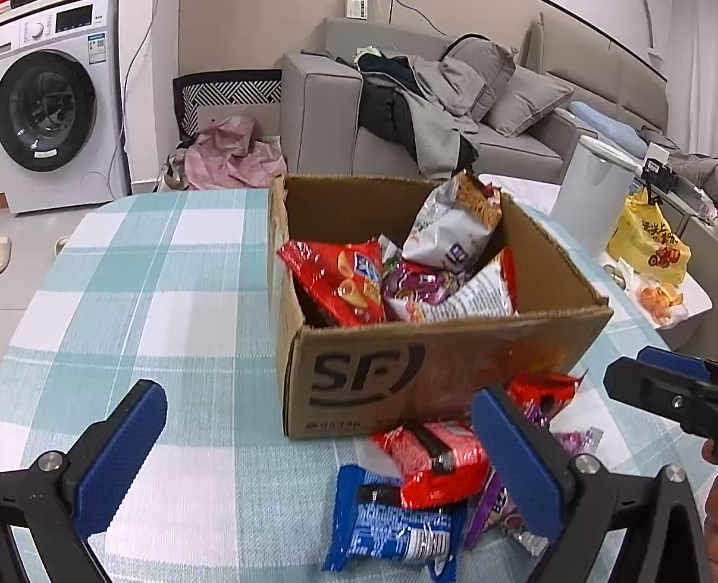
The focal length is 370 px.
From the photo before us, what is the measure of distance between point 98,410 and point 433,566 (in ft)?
0.97

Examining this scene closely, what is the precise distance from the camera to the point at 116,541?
0.17 m

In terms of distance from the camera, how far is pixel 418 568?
0.20m

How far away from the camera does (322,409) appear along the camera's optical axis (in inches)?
9.38

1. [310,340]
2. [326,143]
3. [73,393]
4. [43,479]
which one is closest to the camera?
[43,479]

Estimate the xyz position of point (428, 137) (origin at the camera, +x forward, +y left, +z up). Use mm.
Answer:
(1497, -319, 672)

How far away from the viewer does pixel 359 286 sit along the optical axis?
0.814ft

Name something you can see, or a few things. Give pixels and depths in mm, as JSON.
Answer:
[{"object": "checked tablecloth", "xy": [162, 286], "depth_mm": 381}, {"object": "cardboard box", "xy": [424, 375], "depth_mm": 232}]

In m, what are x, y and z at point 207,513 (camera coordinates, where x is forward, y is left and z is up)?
(0.212, 0.104, -0.163)

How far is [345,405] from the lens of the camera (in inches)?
9.42

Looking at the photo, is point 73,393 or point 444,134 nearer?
point 73,393

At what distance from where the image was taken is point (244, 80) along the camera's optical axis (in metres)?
2.04

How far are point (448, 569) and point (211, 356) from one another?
10.78 inches

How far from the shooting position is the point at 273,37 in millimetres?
1979

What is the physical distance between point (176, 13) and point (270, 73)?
0.80 metres

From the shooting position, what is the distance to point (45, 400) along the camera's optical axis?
9.26 inches

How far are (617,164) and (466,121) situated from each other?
119.7cm

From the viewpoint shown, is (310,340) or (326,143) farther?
(326,143)
